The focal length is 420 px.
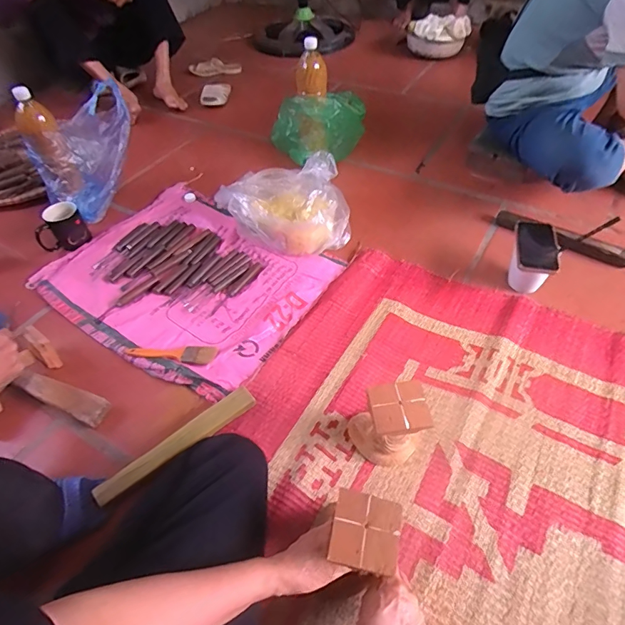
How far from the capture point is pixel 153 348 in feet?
2.757

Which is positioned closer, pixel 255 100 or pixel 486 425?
pixel 486 425

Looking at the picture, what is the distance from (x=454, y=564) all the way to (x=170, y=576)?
0.389 metres

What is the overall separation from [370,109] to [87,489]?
4.297 feet

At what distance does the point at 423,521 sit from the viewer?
2.079 ft

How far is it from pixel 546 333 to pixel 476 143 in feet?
1.972

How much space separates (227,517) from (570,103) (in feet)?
3.805

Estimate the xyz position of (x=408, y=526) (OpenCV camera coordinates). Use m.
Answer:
(0.142, 0.317, 0.629)

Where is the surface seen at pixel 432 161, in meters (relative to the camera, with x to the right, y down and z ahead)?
(0.355, -0.448, 1.259)

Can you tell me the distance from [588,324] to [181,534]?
0.822 metres

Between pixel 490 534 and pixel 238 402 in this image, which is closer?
pixel 490 534

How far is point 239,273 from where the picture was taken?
3.182ft

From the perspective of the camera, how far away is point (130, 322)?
0.879 metres

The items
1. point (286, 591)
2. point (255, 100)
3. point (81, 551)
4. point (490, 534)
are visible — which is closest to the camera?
point (286, 591)

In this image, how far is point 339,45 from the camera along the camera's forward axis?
1811mm

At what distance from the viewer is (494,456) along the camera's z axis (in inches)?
27.27

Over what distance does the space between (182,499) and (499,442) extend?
507mm

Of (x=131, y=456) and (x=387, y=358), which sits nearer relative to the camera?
(x=131, y=456)

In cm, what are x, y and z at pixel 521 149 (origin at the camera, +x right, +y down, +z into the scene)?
(51.0, -39.7, 103.3)

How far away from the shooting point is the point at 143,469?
0.667m

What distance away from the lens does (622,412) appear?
729 millimetres

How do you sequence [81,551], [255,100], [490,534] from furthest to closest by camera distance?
[255,100] → [490,534] → [81,551]

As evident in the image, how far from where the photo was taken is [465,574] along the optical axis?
58.8 centimetres
